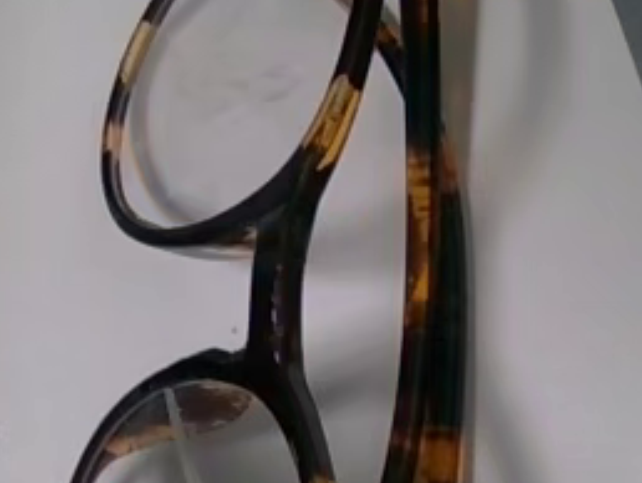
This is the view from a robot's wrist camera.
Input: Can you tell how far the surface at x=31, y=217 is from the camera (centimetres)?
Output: Maybe 14.6 centimetres.
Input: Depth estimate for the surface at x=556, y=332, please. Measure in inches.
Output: 4.8 inches.
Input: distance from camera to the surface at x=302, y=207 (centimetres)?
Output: I'd estimate 11.5 centimetres.
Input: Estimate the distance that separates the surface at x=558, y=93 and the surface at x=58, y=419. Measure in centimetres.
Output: Around 7.9 centimetres.
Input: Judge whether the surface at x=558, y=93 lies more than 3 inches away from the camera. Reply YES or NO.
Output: YES
